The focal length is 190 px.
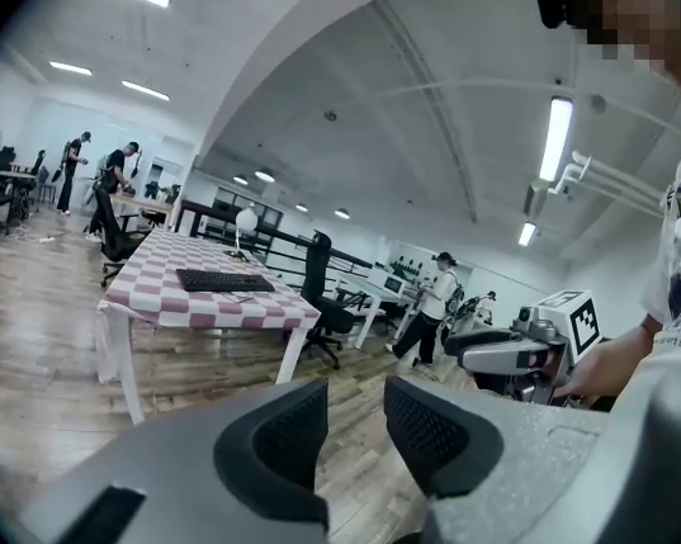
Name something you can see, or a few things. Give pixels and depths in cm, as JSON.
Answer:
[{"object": "keyboard", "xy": [223, 280], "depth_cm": 76.1}]

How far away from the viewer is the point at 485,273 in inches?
156.35

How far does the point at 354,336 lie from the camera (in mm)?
2645

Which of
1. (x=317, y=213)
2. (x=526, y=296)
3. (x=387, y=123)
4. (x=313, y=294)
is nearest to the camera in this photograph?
(x=313, y=294)

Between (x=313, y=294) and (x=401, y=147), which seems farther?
(x=401, y=147)

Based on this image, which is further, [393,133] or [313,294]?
[393,133]

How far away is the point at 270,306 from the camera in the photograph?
78.2 cm

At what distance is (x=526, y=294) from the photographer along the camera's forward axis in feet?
10.472

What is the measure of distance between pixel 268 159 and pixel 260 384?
5714 millimetres

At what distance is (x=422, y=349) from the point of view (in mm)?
2361

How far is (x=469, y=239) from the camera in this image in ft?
13.974

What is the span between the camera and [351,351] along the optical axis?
7.217ft

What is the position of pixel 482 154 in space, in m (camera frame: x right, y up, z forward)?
(1.918, 1.676, 2.005)

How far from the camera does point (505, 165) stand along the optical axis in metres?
1.919

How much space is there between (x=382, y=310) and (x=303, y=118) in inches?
153.09

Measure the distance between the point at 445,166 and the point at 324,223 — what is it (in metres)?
4.505

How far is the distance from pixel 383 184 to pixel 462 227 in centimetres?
235.8

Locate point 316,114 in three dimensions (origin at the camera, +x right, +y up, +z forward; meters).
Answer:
(-0.473, 2.729, 2.824)
